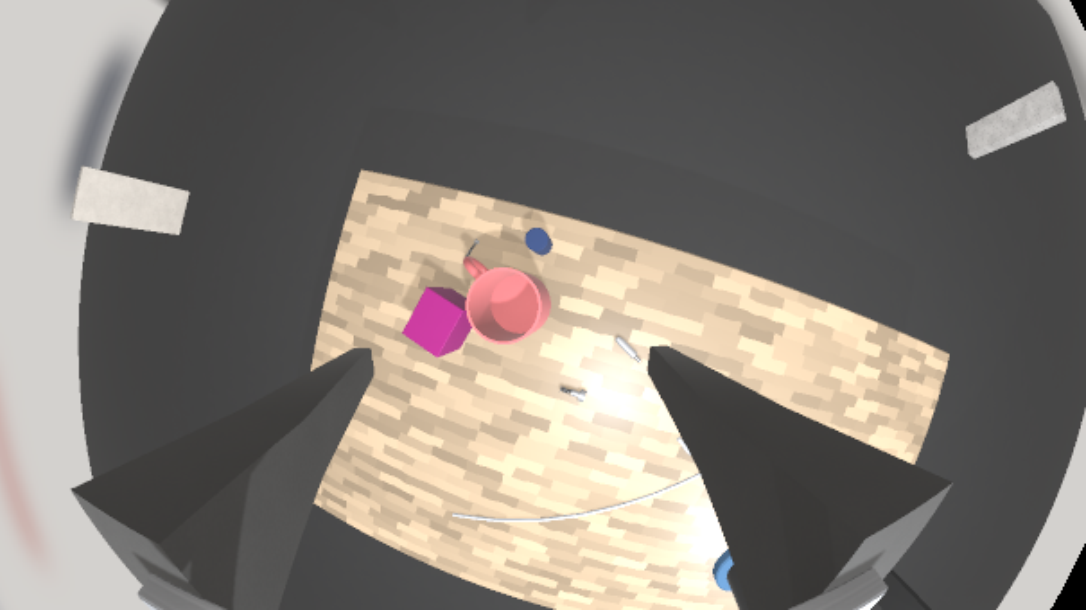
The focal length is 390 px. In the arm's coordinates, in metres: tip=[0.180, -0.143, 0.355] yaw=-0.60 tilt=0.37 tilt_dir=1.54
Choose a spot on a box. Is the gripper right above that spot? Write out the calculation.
Box: at (438, 322)
Spot straight below the gripper: (570, 312)
Offset right in the image ≈ -0.139 m
Offset up in the image ≈ -0.007 m
Image right, in the arm's axes = (cos(yaw), sin(yaw)) = (cos(-0.60), sin(-0.60)) = (0.825, -0.565)
Image up, in the arm's axes = (-sin(yaw), cos(yaw)) = (0.565, 0.825)
Move = offset right × image right + offset up × image up = -0.139 × (0.825, -0.565) + (-0.007) × (0.565, 0.825) = (-0.119, 0.073) m
New position = tip + move = (0.180, -0.143) + (-0.119, 0.073) = (0.061, -0.070) m
Length of the move = √((-0.119)² + 0.073²) = 0.140 m
Lined up (within 0.02 m)? 0.140 ≥ 0.02, so no
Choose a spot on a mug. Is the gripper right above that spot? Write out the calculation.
Mug: at (505, 304)
Spot straight below the gripper: (570, 312)
Offset right in the image ≈ -0.081 m
Offset up in the image ≈ 0.012 m
Image right, in the arm's axes = (cos(yaw), sin(yaw)) = (cos(-0.60), sin(-0.60)) = (0.825, -0.565)
Image up, in the arm's axes = (-sin(yaw), cos(yaw)) = (0.565, 0.825)
Move = offset right × image right + offset up × image up = -0.081 × (0.825, -0.565) + 0.012 × (0.565, 0.825) = (-0.060, 0.056) m
New position = tip + move = (0.180, -0.143) + (-0.060, 0.056) = (0.120, -0.087) m
Length of the move = √((-0.060)² + 0.056²) = 0.082 m
Lined up (within 0.02 m)? 0.082 ≥ 0.02, so no
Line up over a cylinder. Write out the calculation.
Cylinder: at (539, 241)
Spot straight below the gripper: (570, 312)
Offset right in the image ≈ -0.031 m
Offset up in the image ≈ 0.083 m
Image right, in the arm's axes = (cos(yaw), sin(yaw)) = (cos(-0.60), sin(-0.60)) = (0.825, -0.565)
Image up, in the arm's axes = (-sin(yaw), cos(yaw)) = (0.565, 0.825)
Move = offset right × image right + offset up × image up = -0.031 × (0.825, -0.565) + 0.083 × (0.565, 0.825) = (0.021, 0.086) m
New position = tip + move = (0.180, -0.143) + (0.021, 0.086) = (0.201, -0.057) m
Length of the move = √(0.021² + 0.086²) = 0.089 m
Lined up before moving (within 0.02 m)? 0.089 ≥ 0.02, so no
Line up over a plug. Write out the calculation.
Plug: at (627, 348)
Spot straight below the gripper: (570, 312)
Offset right in the image ≈ 0.071 m
Offset up in the image ≈ -0.044 m
Image right, in the arm's axes = (cos(yaw), sin(yaw)) = (cos(-0.60), sin(-0.60)) = (0.825, -0.565)
Image up, in the arm's axes = (-sin(yaw), cos(yaw)) = (0.565, 0.825)
Move = offset right × image right + offset up × image up = 0.071 × (0.825, -0.565) + (-0.044) × (0.565, 0.825) = (0.034, -0.076) m
New position = tip + move = (0.180, -0.143) + (0.034, -0.076) = (0.214, -0.219) m
Length of the move = √(0.034² + (-0.076)²) = 0.083 m
Lined up before moving (within 0.02 m)? 0.083 ≥ 0.02, so no
